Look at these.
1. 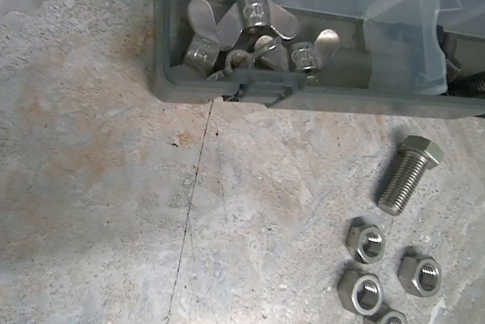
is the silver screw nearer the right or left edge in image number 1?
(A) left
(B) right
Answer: (B) right
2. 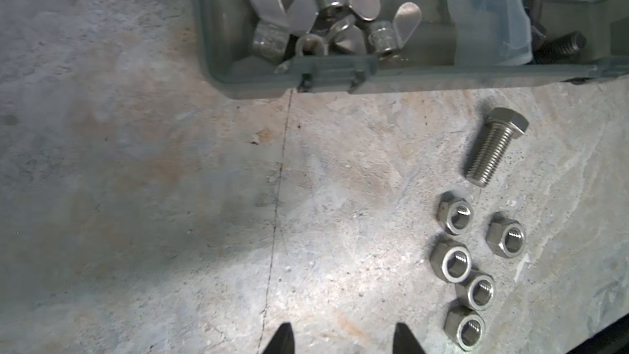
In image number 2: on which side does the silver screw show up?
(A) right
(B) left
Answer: (A) right
